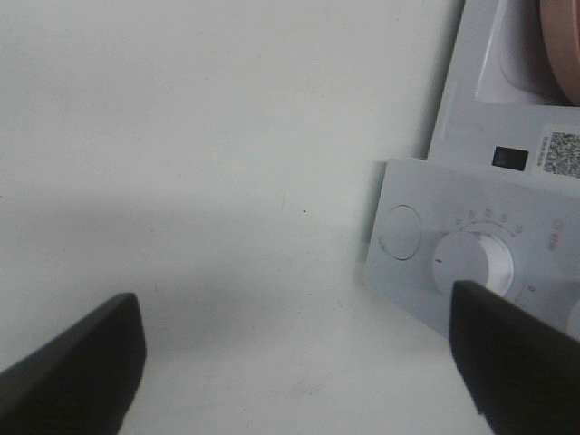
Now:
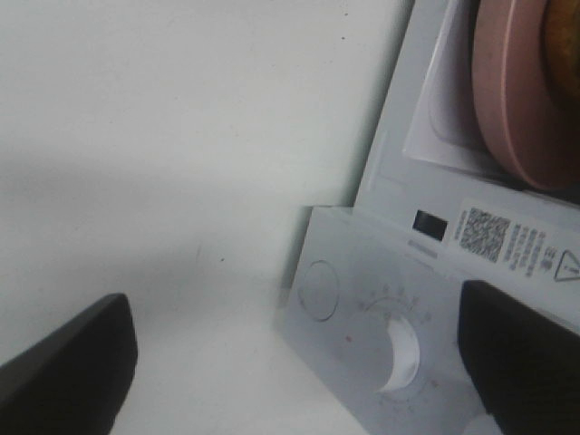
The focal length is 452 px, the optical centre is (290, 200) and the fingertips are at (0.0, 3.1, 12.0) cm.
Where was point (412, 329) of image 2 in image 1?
[504, 243]
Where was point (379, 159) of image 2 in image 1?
[450, 109]
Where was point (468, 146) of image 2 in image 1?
[539, 92]
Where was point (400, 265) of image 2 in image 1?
[486, 190]
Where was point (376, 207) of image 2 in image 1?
[452, 154]
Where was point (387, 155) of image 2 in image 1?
[458, 103]
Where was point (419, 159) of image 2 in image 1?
[491, 103]
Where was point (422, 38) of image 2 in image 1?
out of view
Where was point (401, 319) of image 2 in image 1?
[492, 236]
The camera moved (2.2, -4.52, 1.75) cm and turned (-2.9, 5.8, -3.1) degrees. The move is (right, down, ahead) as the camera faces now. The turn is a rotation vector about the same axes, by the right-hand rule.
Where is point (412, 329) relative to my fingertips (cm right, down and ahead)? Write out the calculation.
Same point in image 1: (504, 243)
Lens distortion: small
With the camera's turn undone = (504, 243) rotated by (2.9, -5.8, 3.1) degrees = (448, 229)
Parallax in y = 229 - 329 = -100 px
Pixels from centre = 229 - 200 = 29 px
Depth = (focal length · move down - pixels from centre · move ahead) / parallax = (452 · (-4.52) - 29 · 1.75) / (-100) = (-2043.04 - 50.75) / (-100) = -2093.79 / (-100) = 20.9 cm
Right of the camera = (x - centre x) · depth / focal length = (412 - 290) · 20.9 / 452 = 5.6 cm
Down from the camera = (y - centre y) · depth / focal length = (329 - 200) · 20.9 / 452 = 6.0 cm
Offset = (right, down, depth) - fingertips = (5.6, 6.0, 20.9) - (0.0, 3.1, 12.0) = (5.6, 2.9, 8.9) cm
Between the fingers? no
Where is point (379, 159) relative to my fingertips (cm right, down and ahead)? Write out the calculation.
Same point in image 1: (450, 109)
Lens distortion: small
With the camera's turn undone = (450, 109) rotated by (2.9, -5.8, 3.1) degrees = (407, 96)
Parallax in y = 96 - 159 = -63 px
Pixels from centre = 96 - 200 = -104 px
Depth = (focal length · move down - pixels from centre · move ahead) / parallax = (452 · (-4.52) - (-104) · 1.75) / (-63) = (-2043.04 - (-182)) / (-63) = -1861.04 / (-63) = 29.5 cm
Right of the camera = (x - centre x) · depth / focal length = (379 - 290) · 29.5 / 452 = 5.8 cm
Down from the camera = (y - centre y) · depth / focal length = (159 - 200) · 29.5 / 452 = -2.7 cm
Offset = (right, down, depth) - fingertips = (5.8, -2.7, 29.5) - (0.0, 3.1, 12.0) = (5.8, -5.8, 17.5) cm
Between the fingers? no
